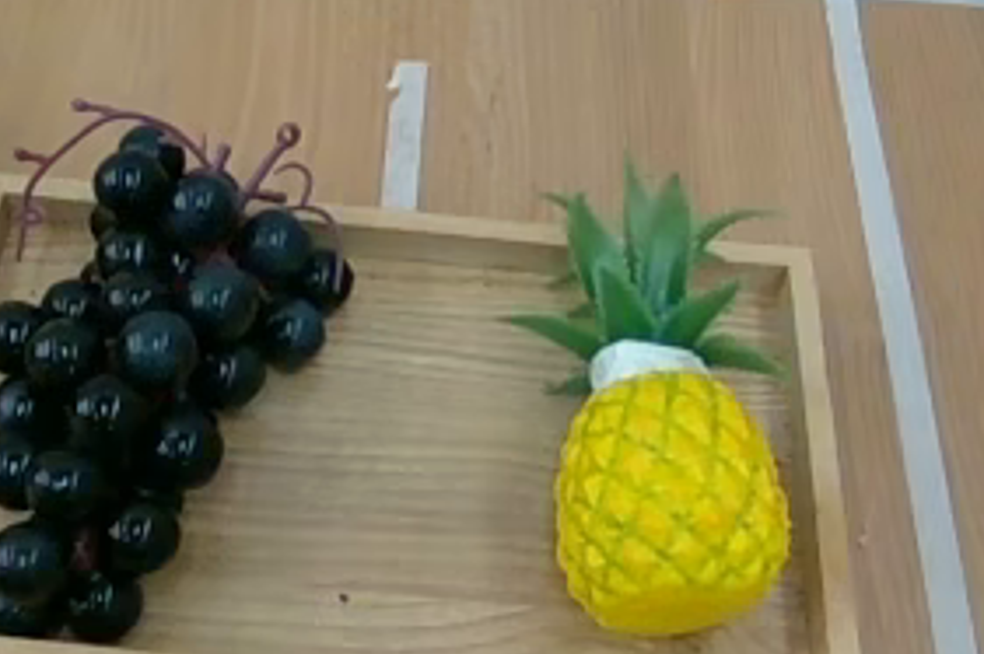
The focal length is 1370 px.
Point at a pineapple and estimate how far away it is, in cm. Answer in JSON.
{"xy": [667, 484], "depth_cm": 32.8}
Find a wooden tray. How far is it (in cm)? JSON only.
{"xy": [365, 589], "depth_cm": 37.1}
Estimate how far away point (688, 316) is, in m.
0.363
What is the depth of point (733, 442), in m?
0.336
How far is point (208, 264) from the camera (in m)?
0.388
